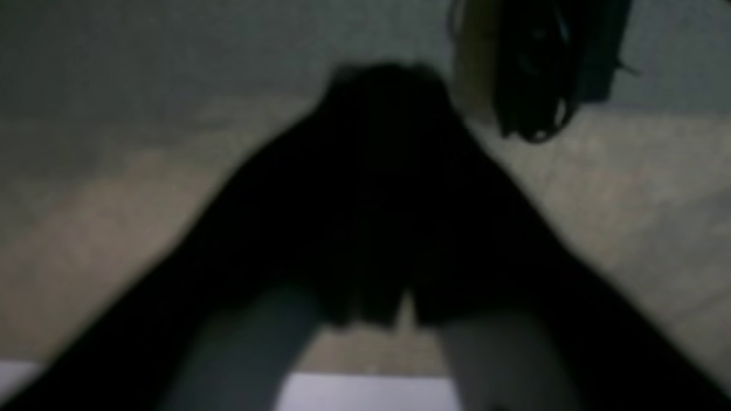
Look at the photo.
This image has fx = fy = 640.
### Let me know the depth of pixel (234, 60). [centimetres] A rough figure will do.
The depth is 66 centimeters.

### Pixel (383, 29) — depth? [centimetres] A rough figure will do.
About 63 centimeters.

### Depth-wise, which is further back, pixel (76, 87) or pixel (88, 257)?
Pixel (88, 257) lies farther out.

